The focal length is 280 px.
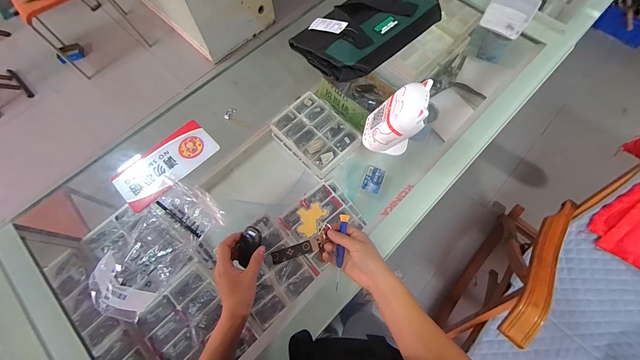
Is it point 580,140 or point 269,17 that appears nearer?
point 580,140

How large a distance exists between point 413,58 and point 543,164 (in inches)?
43.22

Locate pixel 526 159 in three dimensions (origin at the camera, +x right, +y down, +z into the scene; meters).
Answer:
(1.098, -0.112, 1.462)

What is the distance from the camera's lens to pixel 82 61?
1719 mm

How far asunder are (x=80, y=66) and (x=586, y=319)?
2.754 m

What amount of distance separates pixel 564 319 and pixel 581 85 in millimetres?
1792

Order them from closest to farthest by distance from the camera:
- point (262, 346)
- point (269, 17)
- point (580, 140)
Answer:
point (262, 346)
point (580, 140)
point (269, 17)

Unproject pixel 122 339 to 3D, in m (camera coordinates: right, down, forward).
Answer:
(-0.415, 0.335, 0.578)

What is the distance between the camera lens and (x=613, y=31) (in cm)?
174.2

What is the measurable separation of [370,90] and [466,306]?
99.4 centimetres

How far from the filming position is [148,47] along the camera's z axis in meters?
1.824

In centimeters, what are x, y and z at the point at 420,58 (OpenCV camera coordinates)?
(29.6, -35.8, 80.8)

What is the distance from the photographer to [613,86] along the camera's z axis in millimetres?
1824

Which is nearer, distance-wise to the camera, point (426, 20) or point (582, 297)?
point (426, 20)

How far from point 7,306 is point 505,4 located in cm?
124.2

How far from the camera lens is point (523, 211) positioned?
4.370ft

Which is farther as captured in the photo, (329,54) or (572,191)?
(572,191)

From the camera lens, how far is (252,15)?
174.1cm

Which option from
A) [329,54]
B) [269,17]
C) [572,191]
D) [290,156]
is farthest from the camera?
[269,17]

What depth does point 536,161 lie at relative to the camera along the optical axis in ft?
4.671

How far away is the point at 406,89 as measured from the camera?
47.1cm

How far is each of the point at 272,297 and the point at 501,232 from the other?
1107 mm

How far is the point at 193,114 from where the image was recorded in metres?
1.023
